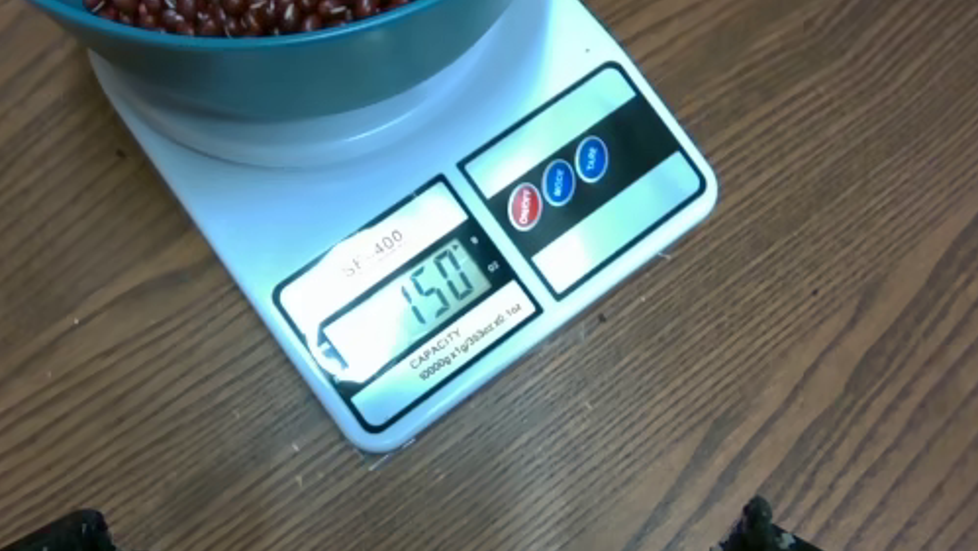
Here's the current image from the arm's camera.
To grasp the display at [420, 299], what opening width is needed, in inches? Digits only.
0.8

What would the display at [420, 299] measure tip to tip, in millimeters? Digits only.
52

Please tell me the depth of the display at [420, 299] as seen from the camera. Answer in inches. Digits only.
8.0

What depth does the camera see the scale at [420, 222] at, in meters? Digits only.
0.206

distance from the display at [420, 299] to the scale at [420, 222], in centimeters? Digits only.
2.5

